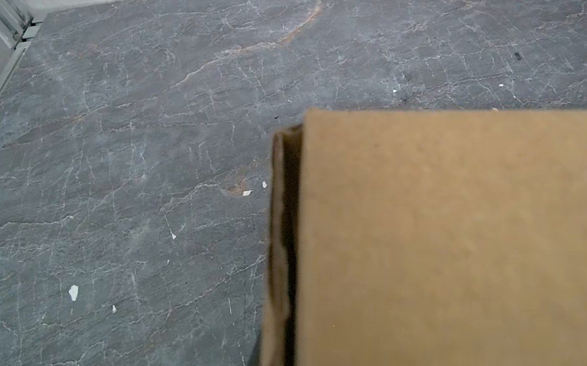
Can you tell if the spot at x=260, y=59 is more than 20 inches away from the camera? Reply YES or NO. NO
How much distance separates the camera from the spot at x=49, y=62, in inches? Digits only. 15
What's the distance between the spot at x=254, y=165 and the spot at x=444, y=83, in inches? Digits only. 7
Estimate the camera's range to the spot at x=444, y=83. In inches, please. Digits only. 11
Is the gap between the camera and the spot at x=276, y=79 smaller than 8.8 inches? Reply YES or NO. NO
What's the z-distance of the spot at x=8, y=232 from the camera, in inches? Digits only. 11
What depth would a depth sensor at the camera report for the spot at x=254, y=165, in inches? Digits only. 11
